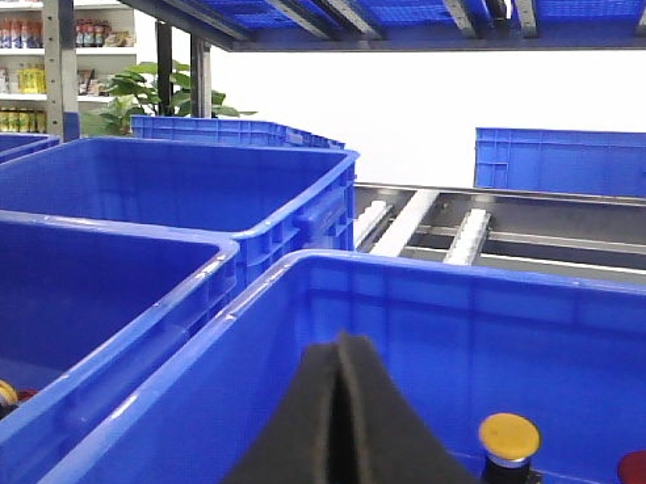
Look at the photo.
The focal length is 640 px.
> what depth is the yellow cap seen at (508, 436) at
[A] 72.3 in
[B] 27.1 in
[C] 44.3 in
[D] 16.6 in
D
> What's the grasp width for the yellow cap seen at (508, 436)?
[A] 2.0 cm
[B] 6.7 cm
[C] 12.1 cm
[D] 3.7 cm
D
